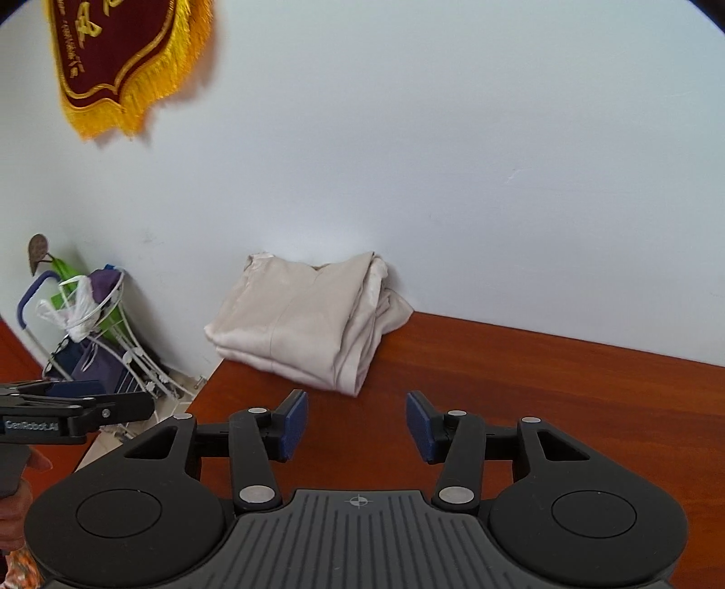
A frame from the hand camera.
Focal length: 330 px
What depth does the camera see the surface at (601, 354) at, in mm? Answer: 430mm
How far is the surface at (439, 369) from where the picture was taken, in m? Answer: 0.492m
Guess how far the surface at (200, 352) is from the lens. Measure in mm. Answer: 1236mm
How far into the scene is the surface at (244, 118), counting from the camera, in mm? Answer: 438mm
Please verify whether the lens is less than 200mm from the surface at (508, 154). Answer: No
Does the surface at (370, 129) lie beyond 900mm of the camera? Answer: No
